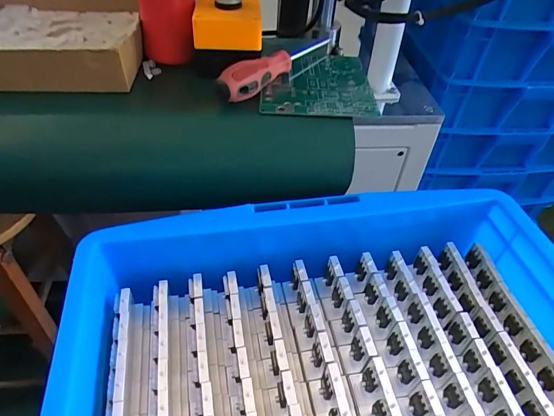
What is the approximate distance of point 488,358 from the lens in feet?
1.082

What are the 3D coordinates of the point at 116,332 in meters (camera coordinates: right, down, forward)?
(-0.135, 0.104, 0.338)

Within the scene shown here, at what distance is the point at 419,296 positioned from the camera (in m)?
0.371

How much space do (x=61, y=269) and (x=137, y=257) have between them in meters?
0.798

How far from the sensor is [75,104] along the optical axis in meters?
0.411

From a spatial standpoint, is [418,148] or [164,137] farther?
[418,148]

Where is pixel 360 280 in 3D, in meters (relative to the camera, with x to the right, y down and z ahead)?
(0.084, 0.073, 0.406)

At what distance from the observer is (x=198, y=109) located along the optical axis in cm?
41.9

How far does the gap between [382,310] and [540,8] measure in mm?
650

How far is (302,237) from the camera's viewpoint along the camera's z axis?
0.389 meters

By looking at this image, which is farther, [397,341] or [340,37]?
[340,37]

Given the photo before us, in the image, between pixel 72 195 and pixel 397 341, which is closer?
pixel 397 341

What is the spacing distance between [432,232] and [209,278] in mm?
237

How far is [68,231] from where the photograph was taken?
3.099ft

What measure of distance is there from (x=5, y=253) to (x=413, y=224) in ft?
2.182

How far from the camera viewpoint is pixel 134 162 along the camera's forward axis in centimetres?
40.5

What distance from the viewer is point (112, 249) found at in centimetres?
35.7

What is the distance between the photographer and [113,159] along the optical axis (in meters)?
0.402

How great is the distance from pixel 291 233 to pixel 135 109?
205mm

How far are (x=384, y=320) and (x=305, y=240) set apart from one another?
10.3 cm

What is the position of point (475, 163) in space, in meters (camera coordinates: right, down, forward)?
(0.454, -0.101, 0.923)

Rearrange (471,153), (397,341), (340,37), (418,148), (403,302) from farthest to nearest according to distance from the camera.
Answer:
(471,153)
(340,37)
(418,148)
(403,302)
(397,341)

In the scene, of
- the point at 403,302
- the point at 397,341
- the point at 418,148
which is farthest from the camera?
the point at 418,148
